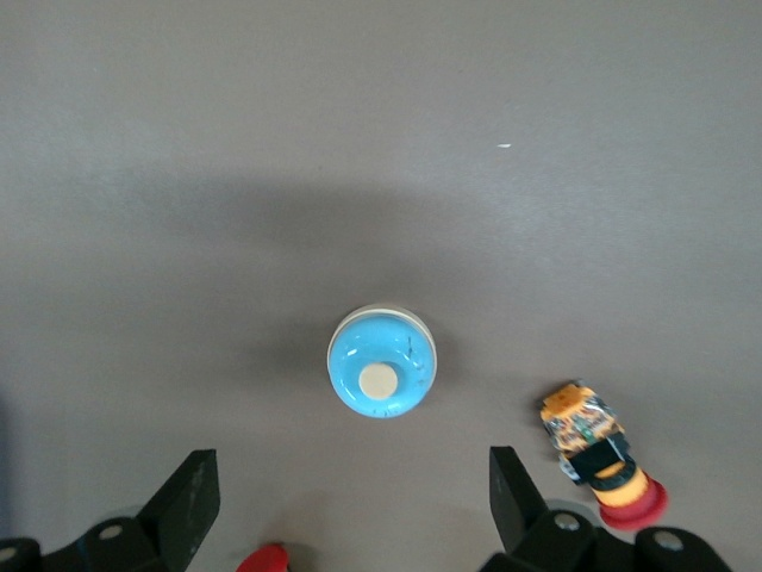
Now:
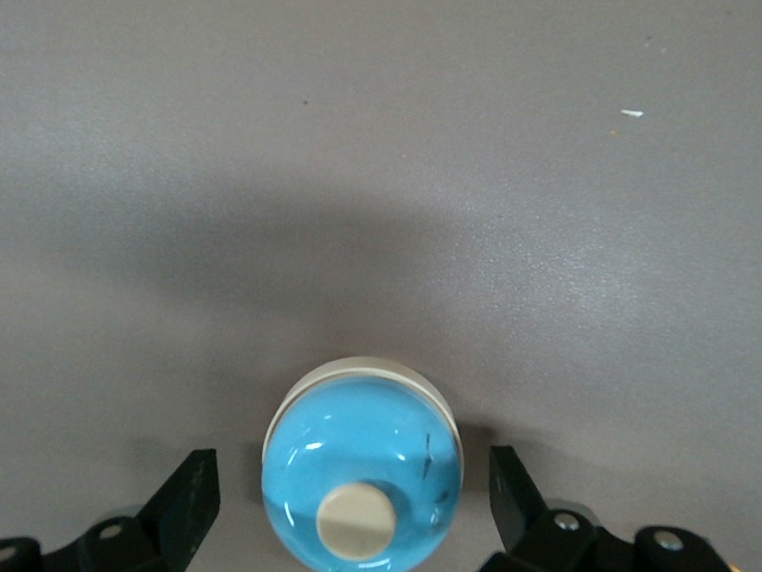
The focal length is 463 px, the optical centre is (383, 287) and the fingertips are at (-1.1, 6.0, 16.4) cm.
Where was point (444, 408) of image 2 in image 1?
[422, 326]
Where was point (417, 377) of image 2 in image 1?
[405, 311]
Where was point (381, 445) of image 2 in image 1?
[386, 345]
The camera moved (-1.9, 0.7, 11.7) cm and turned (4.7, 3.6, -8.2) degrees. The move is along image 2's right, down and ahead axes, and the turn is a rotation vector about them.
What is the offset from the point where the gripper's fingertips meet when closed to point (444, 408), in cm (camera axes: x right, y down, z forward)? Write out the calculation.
Match in image 1: (422, 326)
Lens distortion: small
Corrected for the turn = (422, 326) rotated by (-4.7, -3.6, 8.2) degrees = (384, 367)
Parallax in x = 384 − 444 = -60 px
Pixels from centre = 384 − 383 = 1 px
Depth = (focal length × move right − pixels from centre × move ahead) / parallax = (463 × (-1.9) − 1 × 11.7) / (-60) = (-879.7 − 11.7) / (-60) = -891.4 / (-60) = 14.9 cm
Right of the camera = (x − centre x) × depth / focal length = (444 − 383) × 14.9 / 463 = 2.0 cm
Down from the camera = (y − centre y) × depth / focal length = (408 − 287) × 14.9 / 463 = 3.9 cm
Offset = (right, down, depth) − fingertips = (2.0, 3.9, 14.9) − (-1.1, 6.0, 16.4) = (3.1, -2.1, -1.5) cm
Between the fingers? no
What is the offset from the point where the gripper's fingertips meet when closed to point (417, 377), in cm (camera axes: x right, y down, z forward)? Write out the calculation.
Match in image 1: (405, 311)
Lens distortion: small
Corrected for the turn = (405, 311) rotated by (-4.7, -3.6, 8.2) degrees = (370, 350)
Parallax in x = 370 − 417 = -47 px
Pixels from centre = 370 − 383 = -13 px
Depth = (focal length × move right − pixels from centre × move ahead) / parallax = (463 × (-1.9) − (-13) × 11.7) / (-47) = (-879.7 − (-152.1)) / (-47) = -727.6 / (-47) = 15.5 cm
Right of the camera = (x − centre x) × depth / focal length = (417 − 383) × 15.5 / 463 = 1.1 cm
Down from the camera = (y − centre y) × depth / focal length = (377 − 287) × 15.5 / 463 = 3.0 cm
Offset = (right, down, depth) − fingertips = (1.1, 3.0, 15.5) − (-1.1, 6.0, 16.4) = (2.2, -3.0, -0.9) cm
Between the fingers? no
